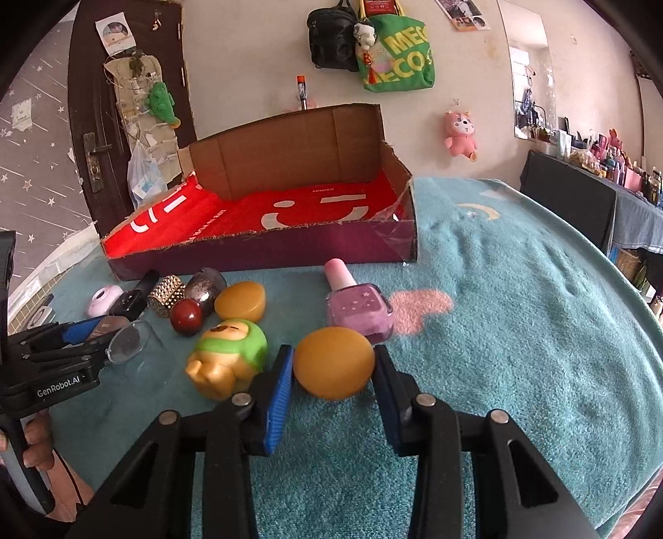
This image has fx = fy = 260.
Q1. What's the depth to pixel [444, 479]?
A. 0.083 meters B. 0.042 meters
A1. B.

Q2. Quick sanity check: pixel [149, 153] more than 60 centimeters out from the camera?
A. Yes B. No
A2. A.

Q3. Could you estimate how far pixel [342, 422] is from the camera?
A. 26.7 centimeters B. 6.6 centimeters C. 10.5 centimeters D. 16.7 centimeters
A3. C.

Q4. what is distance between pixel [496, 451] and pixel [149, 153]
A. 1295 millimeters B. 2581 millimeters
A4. A.

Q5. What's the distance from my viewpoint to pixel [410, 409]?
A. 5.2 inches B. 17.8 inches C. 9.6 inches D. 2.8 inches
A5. D.

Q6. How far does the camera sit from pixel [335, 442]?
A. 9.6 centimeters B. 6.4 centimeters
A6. A.

